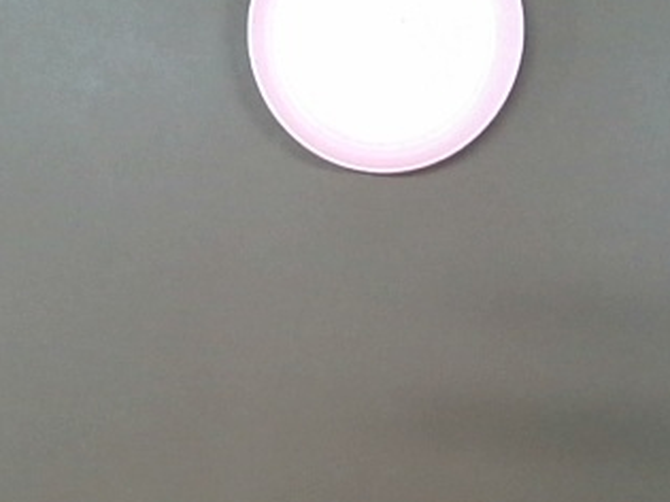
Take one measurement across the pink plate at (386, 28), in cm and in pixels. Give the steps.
Physical size ≈ 19.8 cm
Edge pixels: (249, 29), (522, 29)
Size in pixels = 522 − 249 = 273 px
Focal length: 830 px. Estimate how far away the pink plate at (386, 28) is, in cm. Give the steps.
Distance = focal length × physical size ÷ size in pixels = 830 × 19.8 ÷ 273 = 60.2 cm
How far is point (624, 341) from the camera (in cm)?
65.1
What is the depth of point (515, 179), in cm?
63.1
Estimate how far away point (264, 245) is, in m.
0.64
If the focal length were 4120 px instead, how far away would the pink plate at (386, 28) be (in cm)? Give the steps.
Distance = focal length × physical size ÷ size in pixels = 4120 × 19.8 ÷ 273 = 298.8 cm
